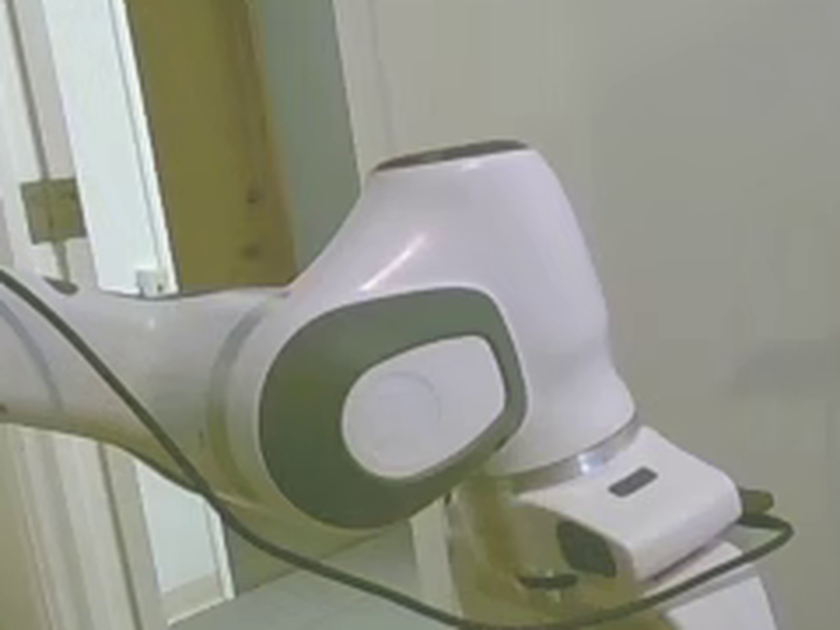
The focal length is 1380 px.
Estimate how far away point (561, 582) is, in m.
0.599
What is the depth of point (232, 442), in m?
0.518
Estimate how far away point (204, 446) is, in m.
0.546
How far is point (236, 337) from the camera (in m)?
0.533
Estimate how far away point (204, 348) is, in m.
0.555
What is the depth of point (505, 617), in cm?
67.6
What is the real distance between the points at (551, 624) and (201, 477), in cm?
17.7
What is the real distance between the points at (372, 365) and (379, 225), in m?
0.068
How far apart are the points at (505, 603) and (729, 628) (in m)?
0.148
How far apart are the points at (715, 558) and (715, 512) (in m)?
0.019
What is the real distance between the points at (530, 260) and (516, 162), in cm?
3.9
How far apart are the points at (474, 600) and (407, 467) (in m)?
0.197
